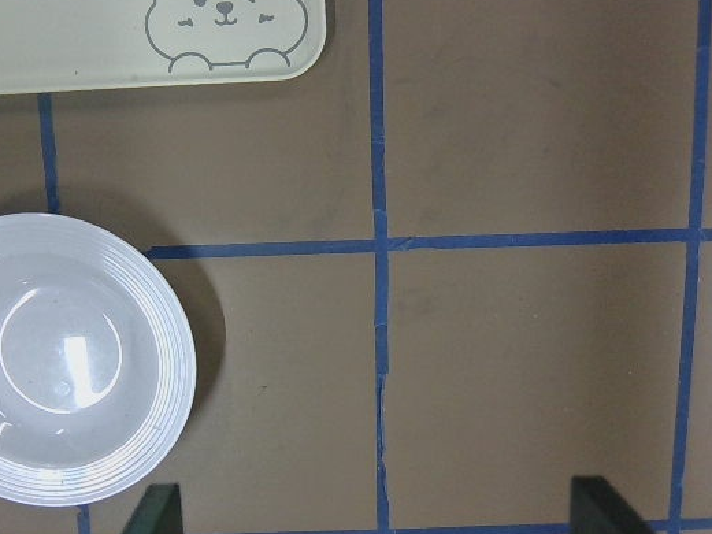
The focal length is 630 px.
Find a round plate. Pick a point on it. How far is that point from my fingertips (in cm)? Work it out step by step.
Where the fingertips would meet: at (372, 497), depth ≈ 16.0 cm
Round plate: at (43, 345), depth ≈ 48.8 cm
Ahead = object depth - fingertip depth = 48.8 - 16.0 = 32.8 cm
Right of the fingertips ≈ -23.2 cm
Down from the fingertips ≈ 0.6 cm
Total distance = √(ahead² + right² + down²) = √(32.8² + (-23.2)² + 0.6²) = 40.2 cm
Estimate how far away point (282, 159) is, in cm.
46.9
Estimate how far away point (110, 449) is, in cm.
48.7
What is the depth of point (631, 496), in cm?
51.4
